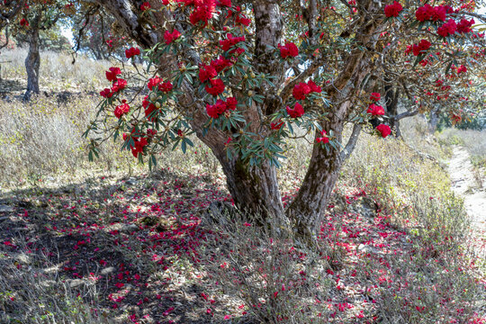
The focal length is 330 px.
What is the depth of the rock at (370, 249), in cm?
377.3
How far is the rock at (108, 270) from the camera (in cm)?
298.0
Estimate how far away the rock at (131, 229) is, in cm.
370.6
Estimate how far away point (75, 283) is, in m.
2.650
